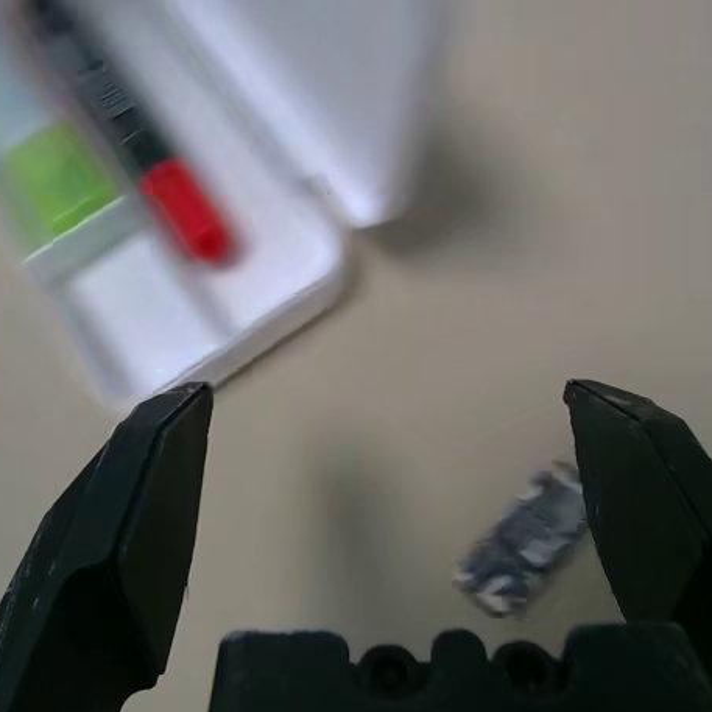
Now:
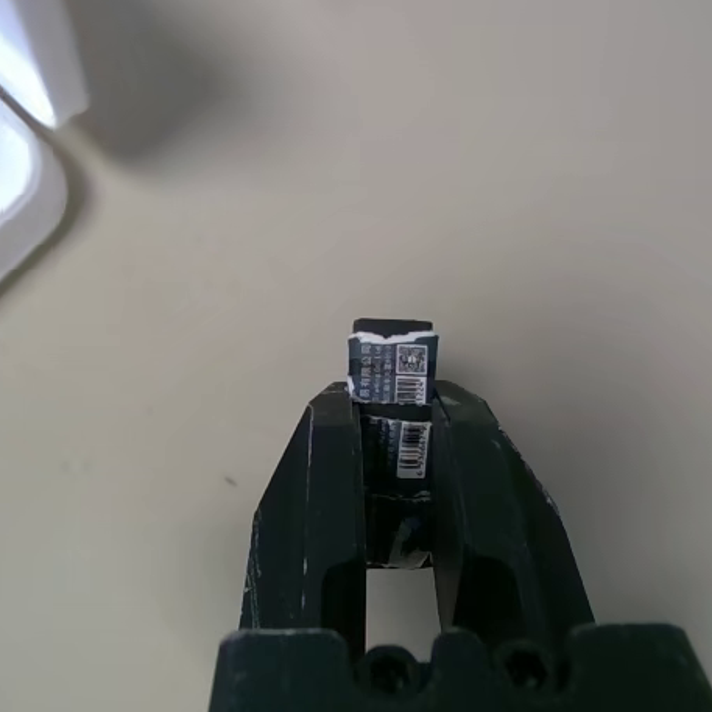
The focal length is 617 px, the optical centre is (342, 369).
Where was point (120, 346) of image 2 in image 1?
[369, 413]
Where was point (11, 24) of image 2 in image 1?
[373, 160]
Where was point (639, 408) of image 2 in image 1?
out of view
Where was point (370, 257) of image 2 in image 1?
[595, 380]
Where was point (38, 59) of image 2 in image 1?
[383, 187]
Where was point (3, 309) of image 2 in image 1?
[280, 364]
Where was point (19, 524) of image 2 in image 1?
[261, 544]
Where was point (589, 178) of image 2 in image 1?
out of view
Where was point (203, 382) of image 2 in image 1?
[434, 458]
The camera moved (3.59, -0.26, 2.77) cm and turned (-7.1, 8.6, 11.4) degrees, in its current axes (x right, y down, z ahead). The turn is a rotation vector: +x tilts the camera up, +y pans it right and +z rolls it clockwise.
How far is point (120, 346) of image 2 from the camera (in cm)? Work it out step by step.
In image 1: (369, 413)
Lens distortion: small
With the camera's turn undone = (369, 413) rotated by (7.1, -8.6, -11.4) degrees = (277, 340)
Parallax in x = 277 - 120 = 157 px
Pixels from centre = 277 - 342 = -65 px
Depth = (focal length * move right - pixels from centre * move ahead) / parallax = (617 * 3.59 - (-65) * 2.77) / 157 = (2215.03 - (-180.05)) / 157 = 2395.08 / 157 = 15.3 cm
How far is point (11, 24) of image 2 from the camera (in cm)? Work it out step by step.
In image 1: (373, 160)
Lens distortion: small
With the camera's turn undone = (373, 160) rotated by (7.1, -8.6, -11.4) degrees = (227, 76)
Parallax in x = 227 - 11 = 216 px
Pixels from centre = 227 - 342 = -115 px
Depth = (focal length * move right - pixels from centre * move ahead) / parallax = (617 * 3.59 - (-115) * 2.77) / 216 = (2215.03 - (-318.55)) / 216 = 2533.58 / 216 = 11.7 cm
